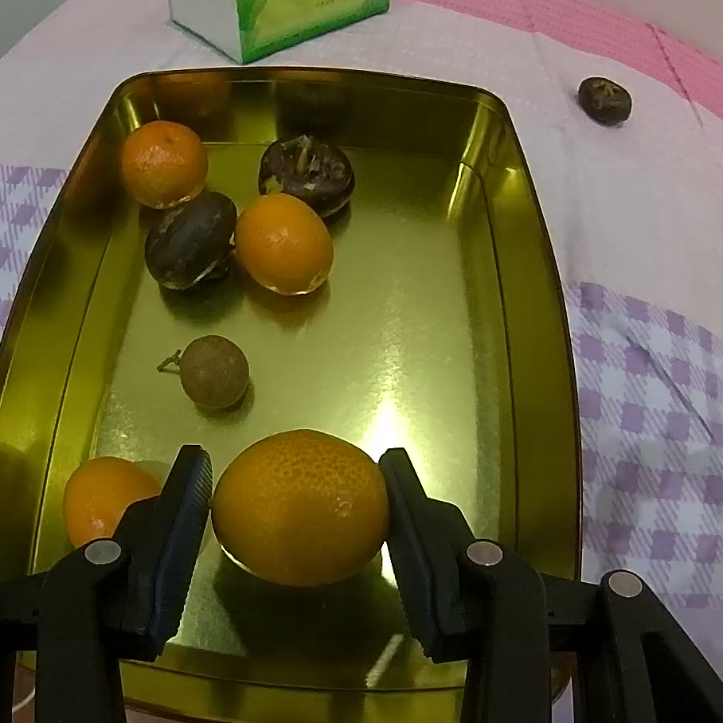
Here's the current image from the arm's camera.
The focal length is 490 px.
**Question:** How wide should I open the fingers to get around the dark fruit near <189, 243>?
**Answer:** approximately 1.5 inches

